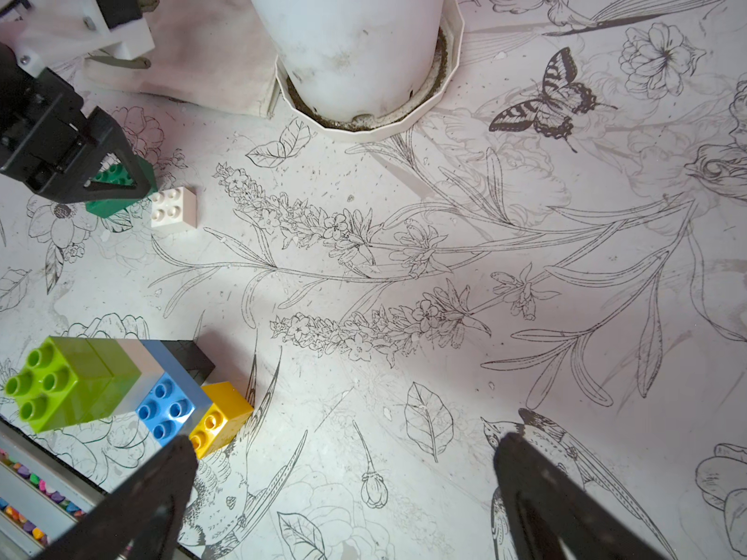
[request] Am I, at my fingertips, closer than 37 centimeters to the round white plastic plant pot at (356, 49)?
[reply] Yes
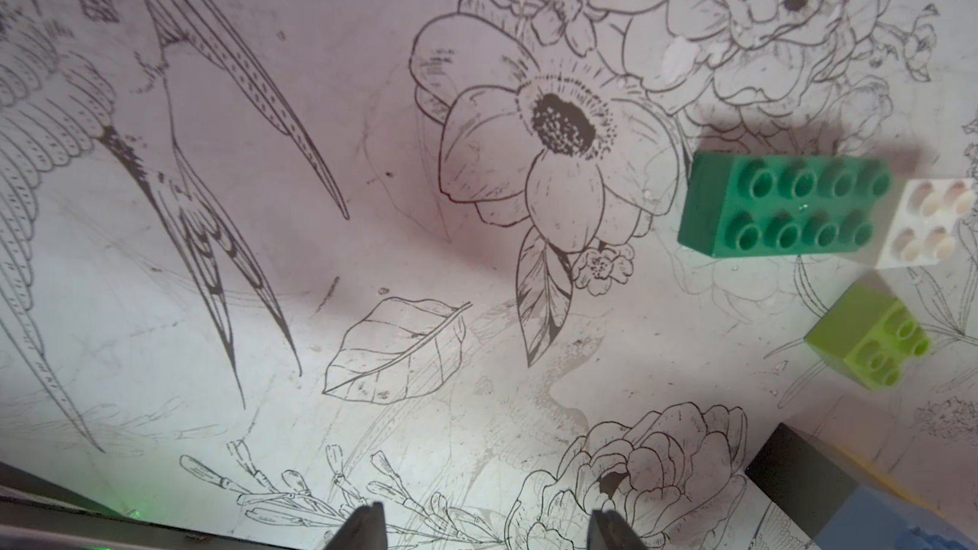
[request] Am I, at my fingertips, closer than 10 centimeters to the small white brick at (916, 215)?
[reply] No
